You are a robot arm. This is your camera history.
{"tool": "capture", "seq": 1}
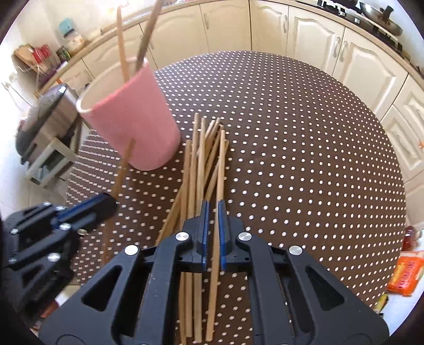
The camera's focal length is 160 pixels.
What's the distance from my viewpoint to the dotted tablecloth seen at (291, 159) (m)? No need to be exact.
0.18 metres
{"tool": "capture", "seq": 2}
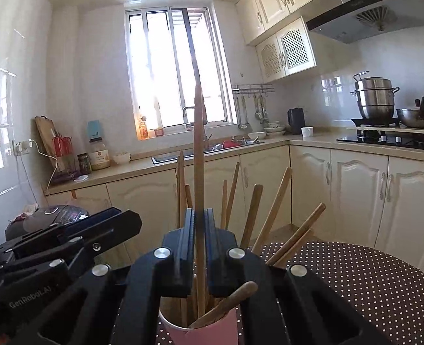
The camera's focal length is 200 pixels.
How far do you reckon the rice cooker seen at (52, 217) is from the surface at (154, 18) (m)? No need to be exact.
2.10 metres
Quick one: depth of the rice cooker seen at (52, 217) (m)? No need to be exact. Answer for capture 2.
0.49 metres
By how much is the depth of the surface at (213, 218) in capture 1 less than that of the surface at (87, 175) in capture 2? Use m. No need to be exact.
0.99 metres
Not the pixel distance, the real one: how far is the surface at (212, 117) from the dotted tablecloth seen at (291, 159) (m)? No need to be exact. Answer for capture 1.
0.12 metres
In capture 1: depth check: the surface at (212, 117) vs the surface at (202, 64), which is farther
the surface at (202, 64)
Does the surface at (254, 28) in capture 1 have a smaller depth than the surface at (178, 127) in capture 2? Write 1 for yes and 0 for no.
1
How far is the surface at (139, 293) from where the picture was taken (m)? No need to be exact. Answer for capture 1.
0.05 metres
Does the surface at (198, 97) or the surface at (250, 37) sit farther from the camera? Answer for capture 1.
the surface at (250, 37)
